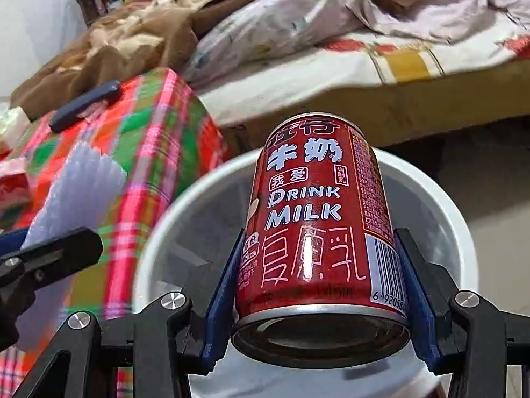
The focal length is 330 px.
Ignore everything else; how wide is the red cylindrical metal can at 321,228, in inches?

1.8 in

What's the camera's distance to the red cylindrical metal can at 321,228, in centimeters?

8.4 cm

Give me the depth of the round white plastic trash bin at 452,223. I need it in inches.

8.2 in

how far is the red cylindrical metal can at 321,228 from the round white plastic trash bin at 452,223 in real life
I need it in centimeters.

15.7 cm

